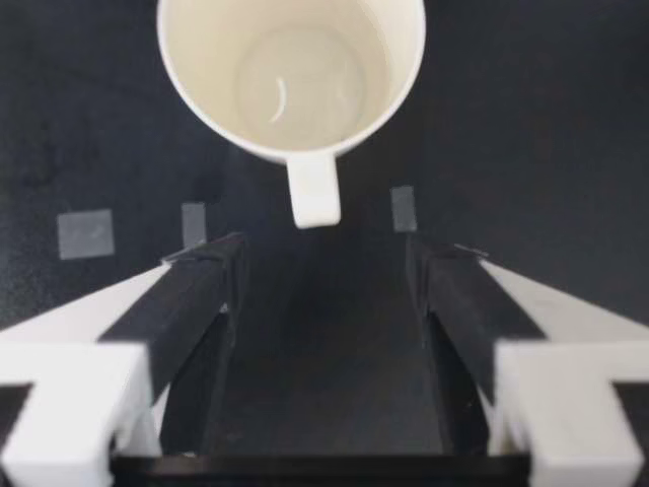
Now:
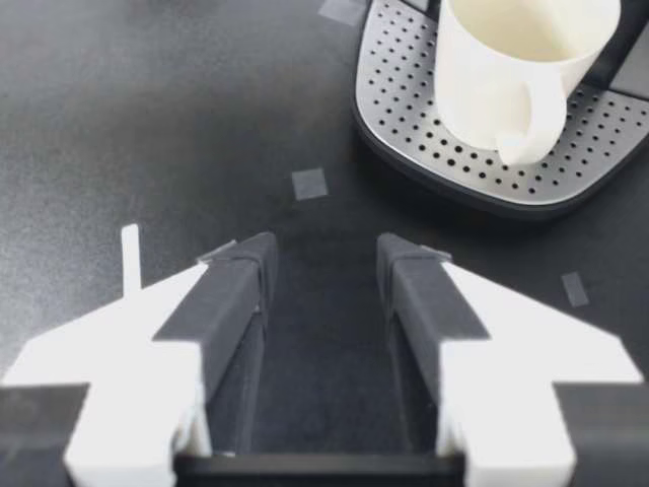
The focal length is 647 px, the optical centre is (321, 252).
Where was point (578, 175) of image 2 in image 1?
out of view
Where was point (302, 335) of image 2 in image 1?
[23, 59]
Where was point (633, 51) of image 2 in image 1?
out of view
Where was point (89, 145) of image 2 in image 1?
out of view
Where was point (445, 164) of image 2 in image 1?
out of view
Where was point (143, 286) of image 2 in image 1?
out of view
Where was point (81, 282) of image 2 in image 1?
out of view
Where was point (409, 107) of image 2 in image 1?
out of view
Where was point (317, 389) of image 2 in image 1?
[38, 129]
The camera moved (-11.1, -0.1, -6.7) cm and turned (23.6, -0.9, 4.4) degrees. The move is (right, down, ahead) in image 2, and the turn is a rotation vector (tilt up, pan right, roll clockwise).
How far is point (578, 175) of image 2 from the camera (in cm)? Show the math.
Same point in image 1: out of view, so can't triangulate
Estimated depth ≈ 35.1 cm
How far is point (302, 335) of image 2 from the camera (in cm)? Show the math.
Same point in image 1: (23, 59)
Lens distortion: small
Without the rotation = (23, 59) rotated by (-23.6, 0.9, -4.4) degrees = (40, 354)
Shift in x = 40 - 302 = -262 px
Pixels from centre = 40 - 321 = -281 px
Depth = (focal length × move right - pixels from centre × move ahead) / shift = (647 × (-11.1) - (-281) × (-6.7)) / (-262) = (-7181.7 - 1882.7) / (-262) = -9064.4 / (-262) = 34.6 cm
